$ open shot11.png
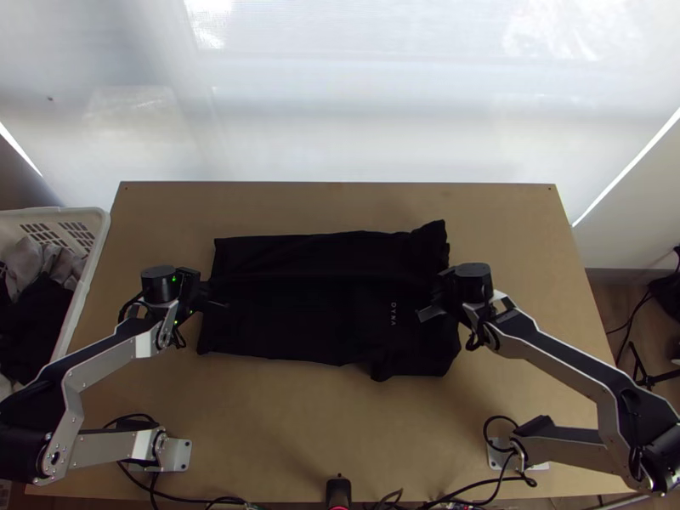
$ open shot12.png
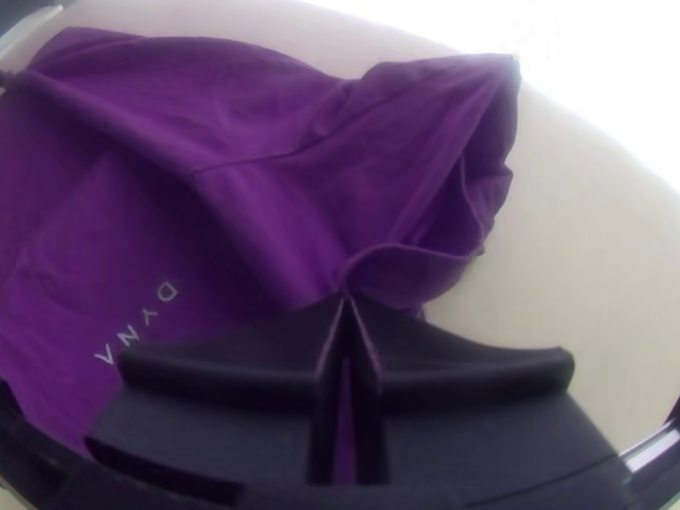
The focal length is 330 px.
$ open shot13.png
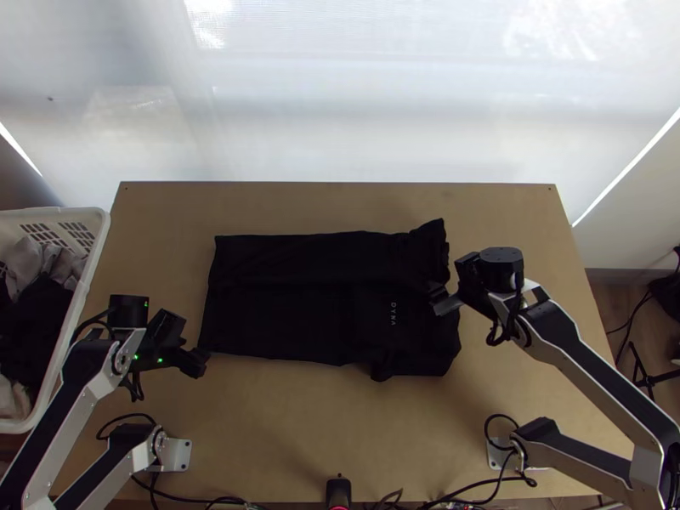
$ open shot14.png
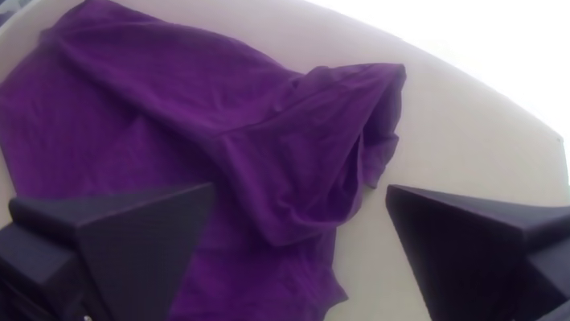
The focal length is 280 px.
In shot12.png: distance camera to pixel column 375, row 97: 160mm
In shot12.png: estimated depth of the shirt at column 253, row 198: 146mm
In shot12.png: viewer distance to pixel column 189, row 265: 158mm
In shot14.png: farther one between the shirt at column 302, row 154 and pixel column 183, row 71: pixel column 183, row 71
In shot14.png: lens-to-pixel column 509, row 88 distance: 422mm
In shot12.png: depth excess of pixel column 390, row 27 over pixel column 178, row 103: 122mm
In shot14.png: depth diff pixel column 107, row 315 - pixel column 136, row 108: -215mm
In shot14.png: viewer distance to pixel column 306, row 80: 247mm
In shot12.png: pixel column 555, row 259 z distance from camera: 187mm
